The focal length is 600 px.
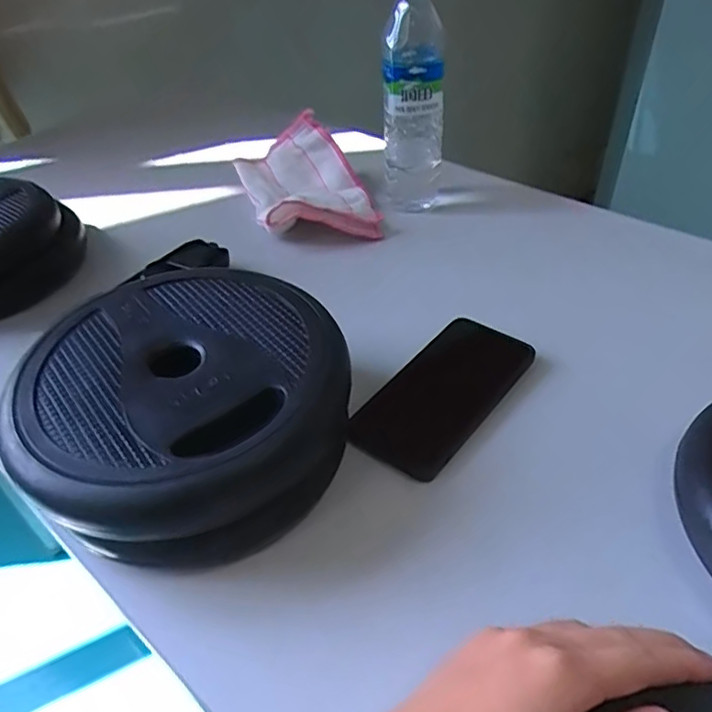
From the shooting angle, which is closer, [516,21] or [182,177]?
[182,177]

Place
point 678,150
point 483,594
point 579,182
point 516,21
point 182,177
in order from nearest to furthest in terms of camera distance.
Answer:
point 483,594 → point 182,177 → point 678,150 → point 516,21 → point 579,182

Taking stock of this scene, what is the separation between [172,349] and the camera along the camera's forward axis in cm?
37.1

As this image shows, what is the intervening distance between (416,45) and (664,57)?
35.82 inches

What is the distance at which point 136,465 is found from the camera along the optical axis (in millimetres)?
309

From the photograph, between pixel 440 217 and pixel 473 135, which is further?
pixel 473 135

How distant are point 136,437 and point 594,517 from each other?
11.10 inches

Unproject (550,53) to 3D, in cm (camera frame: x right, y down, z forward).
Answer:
(47.7, -73.9, 145.5)

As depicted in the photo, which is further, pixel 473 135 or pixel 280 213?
pixel 473 135

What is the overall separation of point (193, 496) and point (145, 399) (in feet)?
0.233

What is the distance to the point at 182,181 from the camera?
2.441ft

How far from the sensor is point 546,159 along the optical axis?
158.2 centimetres

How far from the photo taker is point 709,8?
3.728 ft

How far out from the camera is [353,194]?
2.188 feet

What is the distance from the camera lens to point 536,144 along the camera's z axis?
5.142ft

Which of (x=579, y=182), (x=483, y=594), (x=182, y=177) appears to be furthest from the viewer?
(x=579, y=182)

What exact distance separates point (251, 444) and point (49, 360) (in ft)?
0.487

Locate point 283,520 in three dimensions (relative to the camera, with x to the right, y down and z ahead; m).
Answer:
(-0.043, 0.098, 0.353)

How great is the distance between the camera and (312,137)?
0.680 m

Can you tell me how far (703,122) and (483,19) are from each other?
555mm

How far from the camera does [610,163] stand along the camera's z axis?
1383mm

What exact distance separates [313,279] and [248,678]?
39.7 centimetres

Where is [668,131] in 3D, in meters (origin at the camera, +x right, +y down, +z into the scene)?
(0.681, -0.489, 1.298)
